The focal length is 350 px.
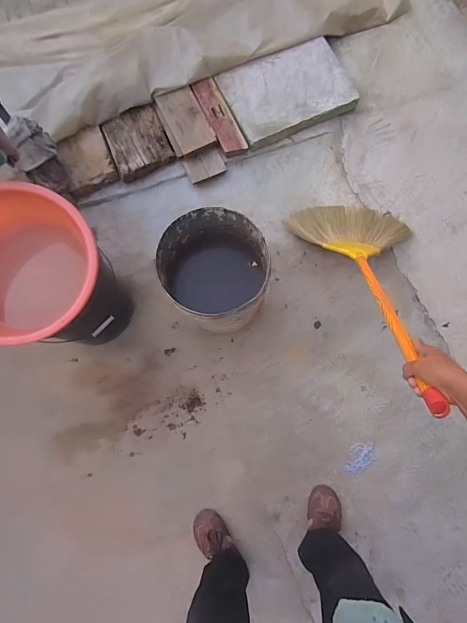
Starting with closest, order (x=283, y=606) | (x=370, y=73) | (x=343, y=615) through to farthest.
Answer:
1. (x=343, y=615)
2. (x=283, y=606)
3. (x=370, y=73)

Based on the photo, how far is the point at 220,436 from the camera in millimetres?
1091

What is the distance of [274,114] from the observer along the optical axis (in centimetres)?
124.8

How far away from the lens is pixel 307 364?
1.133 metres

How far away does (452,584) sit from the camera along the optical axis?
974 mm

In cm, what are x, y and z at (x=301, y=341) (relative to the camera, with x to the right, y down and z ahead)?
(22.4, 9.8, 114.5)

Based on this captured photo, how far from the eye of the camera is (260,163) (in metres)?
1.289

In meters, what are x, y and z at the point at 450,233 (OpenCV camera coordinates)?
(0.764, -0.272, 1.226)

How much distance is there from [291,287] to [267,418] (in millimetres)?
437

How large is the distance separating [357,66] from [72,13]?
1105 mm

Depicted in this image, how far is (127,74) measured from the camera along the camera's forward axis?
116.0cm

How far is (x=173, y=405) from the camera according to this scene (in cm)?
110.8

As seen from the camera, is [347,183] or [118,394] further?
[347,183]

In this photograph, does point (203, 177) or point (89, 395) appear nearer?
point (89, 395)

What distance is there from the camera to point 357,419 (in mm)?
1096

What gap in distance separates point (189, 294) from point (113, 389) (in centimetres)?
43.3

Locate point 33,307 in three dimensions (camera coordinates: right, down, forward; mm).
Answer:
(-518, -10, 903)

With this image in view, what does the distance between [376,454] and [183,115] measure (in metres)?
1.291

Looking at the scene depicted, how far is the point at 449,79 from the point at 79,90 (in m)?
1.343

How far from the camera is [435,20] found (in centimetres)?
145.3

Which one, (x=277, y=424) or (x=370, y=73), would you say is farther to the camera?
(x=370, y=73)

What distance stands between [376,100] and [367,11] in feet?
1.223

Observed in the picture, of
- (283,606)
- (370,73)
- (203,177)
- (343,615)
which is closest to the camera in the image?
(343,615)
